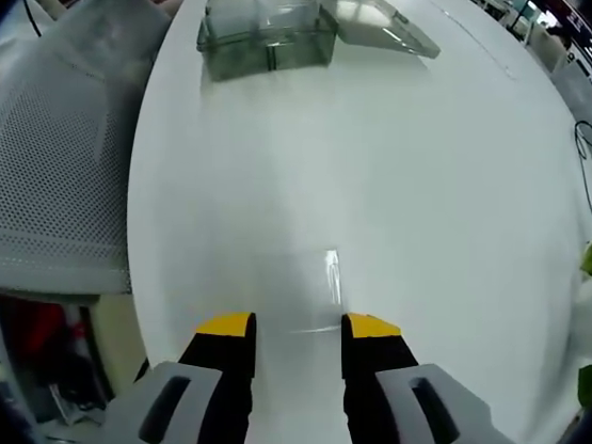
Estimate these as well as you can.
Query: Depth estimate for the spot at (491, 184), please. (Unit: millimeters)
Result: About 143 mm from the camera.
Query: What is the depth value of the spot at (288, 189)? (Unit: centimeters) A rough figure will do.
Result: Approximately 14 cm.
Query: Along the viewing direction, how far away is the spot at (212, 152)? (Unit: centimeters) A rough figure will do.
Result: 15 cm.
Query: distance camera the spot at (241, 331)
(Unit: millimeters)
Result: Around 90 mm.
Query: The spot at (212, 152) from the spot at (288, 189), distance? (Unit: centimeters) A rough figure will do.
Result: Around 6 cm.
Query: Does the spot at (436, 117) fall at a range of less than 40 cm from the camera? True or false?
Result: true
